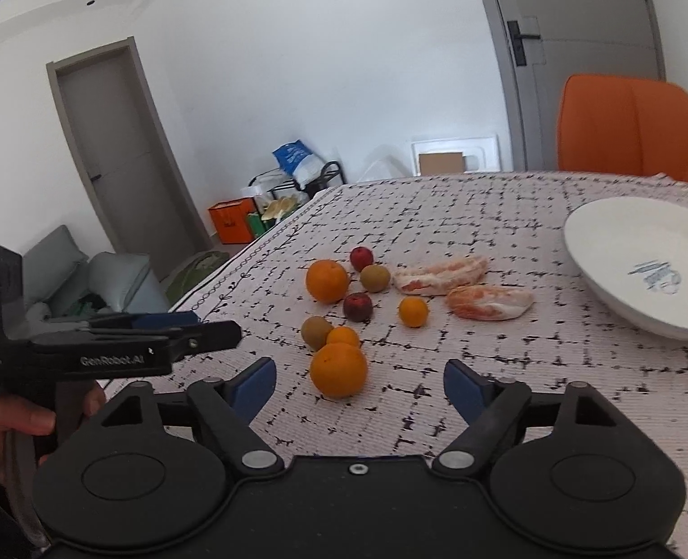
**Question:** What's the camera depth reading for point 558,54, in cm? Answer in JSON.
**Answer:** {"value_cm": 103.7}

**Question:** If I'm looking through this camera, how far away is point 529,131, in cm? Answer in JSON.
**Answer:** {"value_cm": 133.8}

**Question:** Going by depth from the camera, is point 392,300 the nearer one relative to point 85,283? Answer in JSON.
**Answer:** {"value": true}

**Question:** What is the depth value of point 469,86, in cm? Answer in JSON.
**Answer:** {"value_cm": 136.6}

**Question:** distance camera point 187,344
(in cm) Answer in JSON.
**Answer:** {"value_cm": 17.3}

